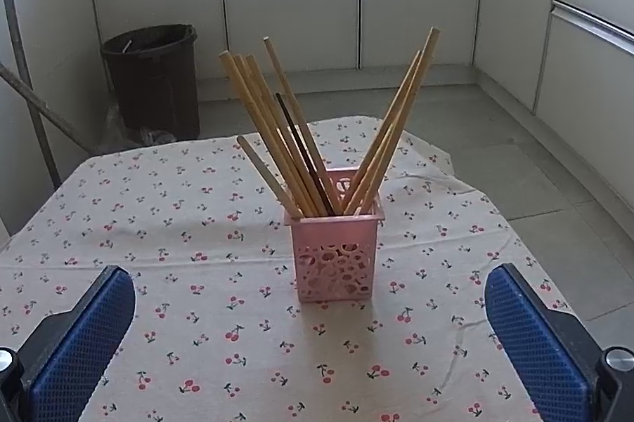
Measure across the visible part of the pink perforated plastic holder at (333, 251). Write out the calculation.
Real size ≈ 6.9 cm
Opposite edges: (294, 260), (376, 246)
Apparent size = √((376 − 294)² + (260 − 246)²) = 83 px
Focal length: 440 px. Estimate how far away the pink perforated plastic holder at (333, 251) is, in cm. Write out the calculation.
Depth = focal length × real size / apparent size = 440 × 6.9 / 83 = 36.6 cm
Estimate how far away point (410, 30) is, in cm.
133.8
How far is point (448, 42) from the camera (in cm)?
137.4
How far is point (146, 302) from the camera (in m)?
0.38
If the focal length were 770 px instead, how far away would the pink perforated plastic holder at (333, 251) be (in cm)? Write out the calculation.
Depth = focal length × real size / apparent size = 770 × 6.9 / 83 = 64.0 cm
